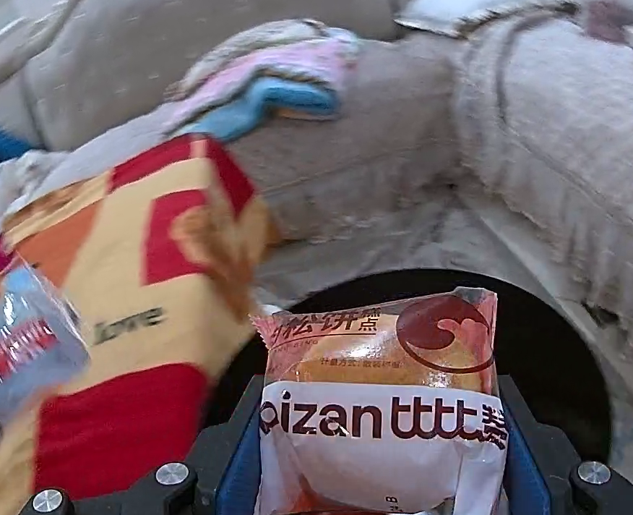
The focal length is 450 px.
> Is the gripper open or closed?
The gripper is open, with its jaws apart on either side of the wrapped pastry.
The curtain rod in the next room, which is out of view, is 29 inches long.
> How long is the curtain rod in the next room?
The curtain rod in the next room is 29 inches long.
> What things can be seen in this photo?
There is a wrapped pastry, a gripper, a round black surface, a patterned cloth in red and yellow, a clear plastic package, and sofas with folded fabric on one of them.
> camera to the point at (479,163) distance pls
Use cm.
about 103.6 cm
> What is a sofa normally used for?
A sofa is normally used for sitting or lounging on.
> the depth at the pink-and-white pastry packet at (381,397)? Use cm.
about 9.5 cm
